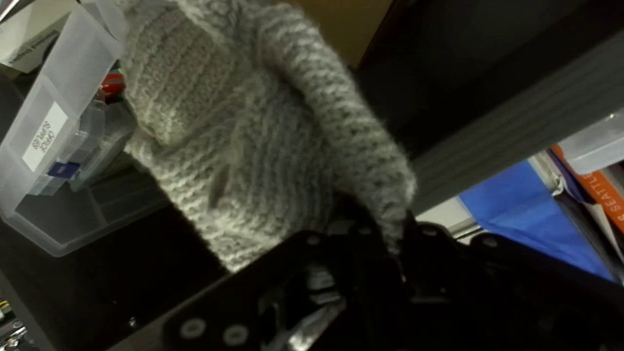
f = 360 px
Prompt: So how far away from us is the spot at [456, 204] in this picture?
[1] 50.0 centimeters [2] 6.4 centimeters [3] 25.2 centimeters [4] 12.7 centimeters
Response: [3]

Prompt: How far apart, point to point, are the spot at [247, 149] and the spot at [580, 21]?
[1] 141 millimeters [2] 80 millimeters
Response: [1]

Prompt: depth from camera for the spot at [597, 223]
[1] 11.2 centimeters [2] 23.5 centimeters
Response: [2]

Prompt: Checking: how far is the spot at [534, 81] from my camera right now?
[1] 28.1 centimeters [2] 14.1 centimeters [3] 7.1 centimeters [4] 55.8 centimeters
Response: [2]

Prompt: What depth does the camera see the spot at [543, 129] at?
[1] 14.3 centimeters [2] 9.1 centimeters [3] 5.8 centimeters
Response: [1]

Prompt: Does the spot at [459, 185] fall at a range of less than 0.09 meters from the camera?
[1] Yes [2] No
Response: [2]

